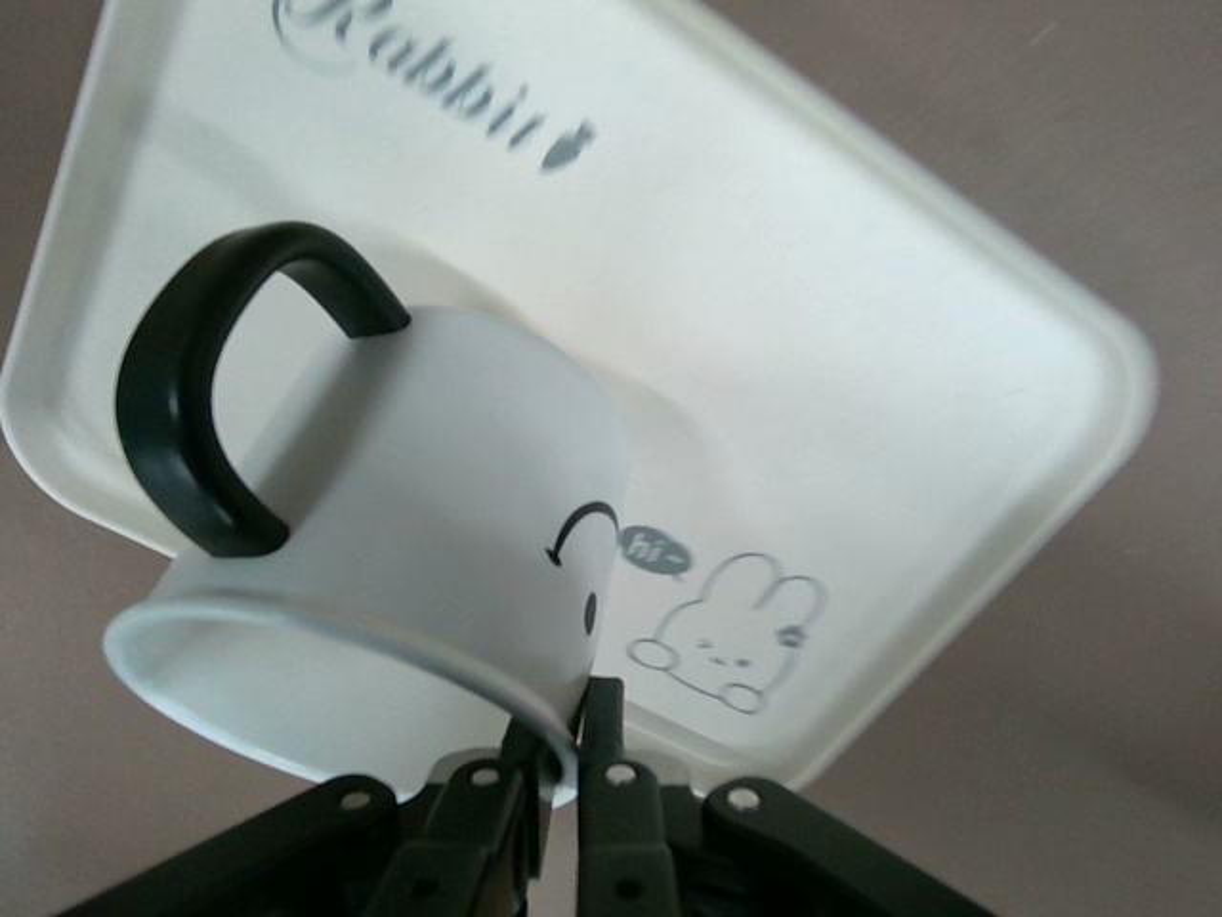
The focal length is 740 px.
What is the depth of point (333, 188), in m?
0.204
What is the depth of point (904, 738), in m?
0.287
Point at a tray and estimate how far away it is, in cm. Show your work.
Location: (871, 400)
Opposite edges: (72, 122), (1038, 545)
Span in pixels = √((1038 − 72)² + (545 − 122)²) = 1055 px
True span ≈ 31.7 cm
Depth = focal length × true span / span in pixels = 740 × 31.7 / 1055 = 22.2 cm
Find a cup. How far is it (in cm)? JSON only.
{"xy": [358, 619], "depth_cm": 11.3}
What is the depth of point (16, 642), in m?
0.270
